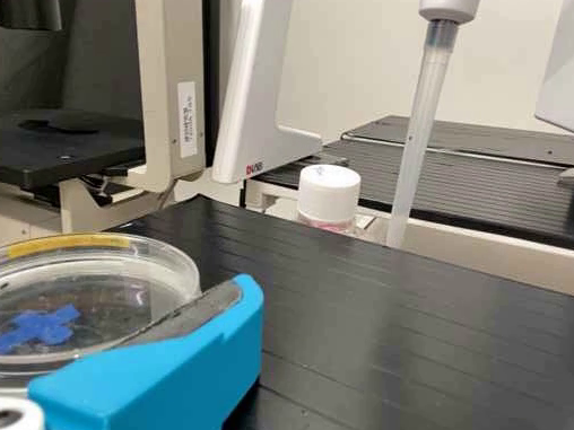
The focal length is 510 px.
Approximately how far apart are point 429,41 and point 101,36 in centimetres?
98.4

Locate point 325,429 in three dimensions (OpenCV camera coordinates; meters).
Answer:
(0.012, 0.068, 0.158)

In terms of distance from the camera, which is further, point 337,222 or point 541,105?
point 541,105

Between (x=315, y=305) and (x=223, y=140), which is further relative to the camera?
(x=223, y=140)

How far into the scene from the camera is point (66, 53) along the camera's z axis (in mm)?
1116

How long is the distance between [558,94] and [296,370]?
0.44 meters

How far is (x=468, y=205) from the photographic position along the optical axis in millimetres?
398

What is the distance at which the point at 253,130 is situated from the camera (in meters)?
0.40

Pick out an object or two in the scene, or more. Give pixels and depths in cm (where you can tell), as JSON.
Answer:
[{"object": "white-capped bottle", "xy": [329, 194], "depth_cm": 32.7}, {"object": "petri dish", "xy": [111, 294]}, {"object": "blue cross", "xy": [36, 327]}]

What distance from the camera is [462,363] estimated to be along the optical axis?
19.5 cm

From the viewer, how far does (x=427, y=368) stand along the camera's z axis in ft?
0.62

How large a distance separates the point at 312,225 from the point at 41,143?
0.24 meters

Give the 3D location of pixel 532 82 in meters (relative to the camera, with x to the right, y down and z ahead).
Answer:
(0.431, -0.231, 0.905)

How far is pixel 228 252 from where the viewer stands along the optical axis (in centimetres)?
28.5

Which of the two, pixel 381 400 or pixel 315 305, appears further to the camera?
pixel 315 305

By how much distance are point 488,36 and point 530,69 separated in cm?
9.3

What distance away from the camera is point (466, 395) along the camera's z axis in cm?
17.7

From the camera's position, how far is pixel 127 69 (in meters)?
1.15
